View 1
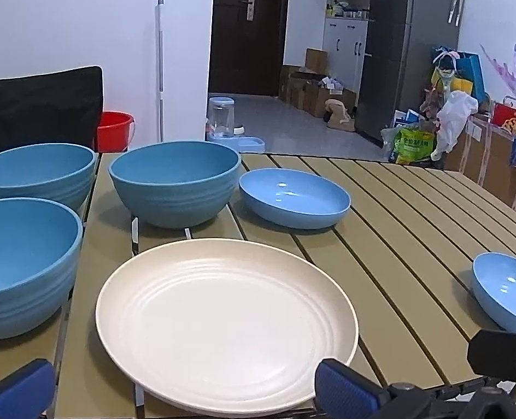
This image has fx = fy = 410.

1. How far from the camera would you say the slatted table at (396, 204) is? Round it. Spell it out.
Sixty-one centimetres
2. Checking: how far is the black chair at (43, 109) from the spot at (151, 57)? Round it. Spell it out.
Eighty-eight centimetres
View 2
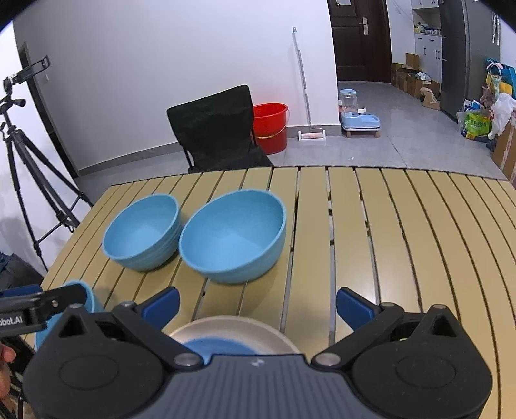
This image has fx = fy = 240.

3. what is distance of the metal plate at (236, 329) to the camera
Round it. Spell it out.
Twenty-six centimetres
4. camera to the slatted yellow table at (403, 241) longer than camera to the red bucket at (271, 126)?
No
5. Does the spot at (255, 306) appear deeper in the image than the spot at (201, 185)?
No
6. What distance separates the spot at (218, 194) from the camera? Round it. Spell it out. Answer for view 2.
Forty-eight centimetres
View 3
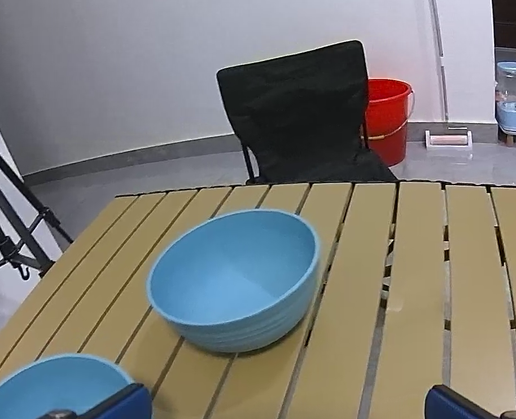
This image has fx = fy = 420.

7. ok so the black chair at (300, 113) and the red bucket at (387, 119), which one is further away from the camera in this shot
The red bucket
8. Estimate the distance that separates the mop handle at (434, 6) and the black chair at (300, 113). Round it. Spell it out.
Eighty-nine centimetres
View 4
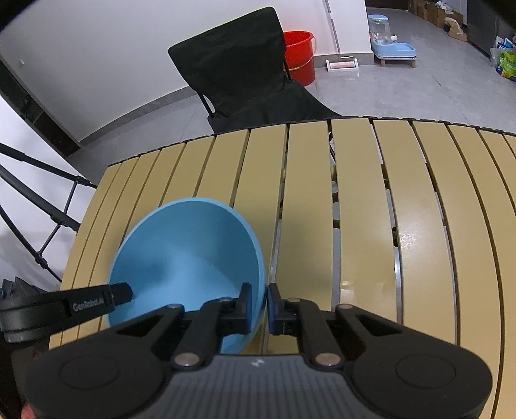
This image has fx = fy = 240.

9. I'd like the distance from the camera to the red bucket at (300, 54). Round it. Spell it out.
Ninety-seven centimetres
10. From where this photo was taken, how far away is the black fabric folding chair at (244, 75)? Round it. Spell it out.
Sixty-six centimetres
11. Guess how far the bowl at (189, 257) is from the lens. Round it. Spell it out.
Twenty centimetres
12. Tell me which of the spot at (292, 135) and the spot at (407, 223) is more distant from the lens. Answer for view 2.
The spot at (292, 135)
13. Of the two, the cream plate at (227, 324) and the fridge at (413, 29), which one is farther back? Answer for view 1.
The fridge
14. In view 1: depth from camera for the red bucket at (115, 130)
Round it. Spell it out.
One hundred sixty-one centimetres
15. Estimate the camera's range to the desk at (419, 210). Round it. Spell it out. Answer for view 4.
Twenty centimetres
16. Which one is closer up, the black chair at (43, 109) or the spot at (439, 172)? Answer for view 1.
The spot at (439, 172)
